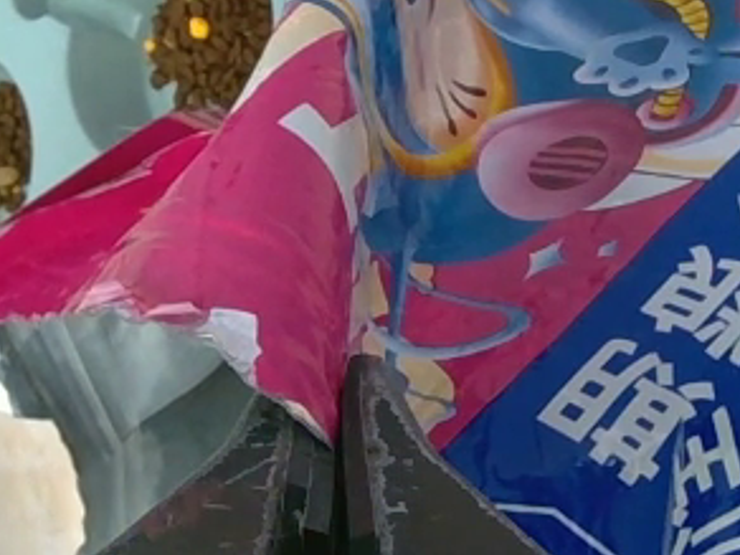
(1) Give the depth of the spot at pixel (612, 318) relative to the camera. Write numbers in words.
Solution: seven inches
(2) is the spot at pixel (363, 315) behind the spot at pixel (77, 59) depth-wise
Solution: no
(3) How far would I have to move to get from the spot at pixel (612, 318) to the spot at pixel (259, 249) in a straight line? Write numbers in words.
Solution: three inches
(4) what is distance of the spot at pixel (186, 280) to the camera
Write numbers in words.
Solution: five inches
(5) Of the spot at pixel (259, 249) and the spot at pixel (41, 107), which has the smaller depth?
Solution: the spot at pixel (259, 249)
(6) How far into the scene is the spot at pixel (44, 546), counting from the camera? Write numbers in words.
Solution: twenty-four inches
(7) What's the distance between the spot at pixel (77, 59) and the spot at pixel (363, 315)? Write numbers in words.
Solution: sixteen inches
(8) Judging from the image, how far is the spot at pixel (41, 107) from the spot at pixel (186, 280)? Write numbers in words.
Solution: seventeen inches
